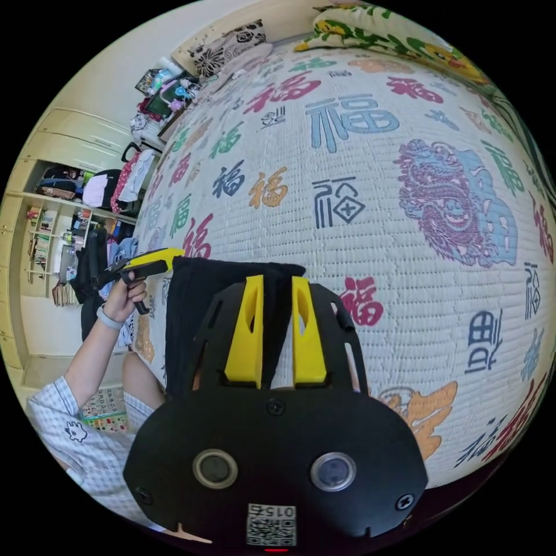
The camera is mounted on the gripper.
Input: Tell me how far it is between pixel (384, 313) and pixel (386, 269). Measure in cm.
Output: 4.1 centimeters or so.
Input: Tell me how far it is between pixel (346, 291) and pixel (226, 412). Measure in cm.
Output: 13.9 centimeters or so.
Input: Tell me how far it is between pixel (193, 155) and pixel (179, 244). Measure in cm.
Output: 31.0 centimeters or so.
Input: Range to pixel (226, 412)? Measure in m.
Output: Roughly 0.042 meters from the viewpoint.
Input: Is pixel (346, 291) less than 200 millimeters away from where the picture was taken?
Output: yep
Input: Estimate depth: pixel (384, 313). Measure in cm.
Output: About 12.9 centimeters from the camera.
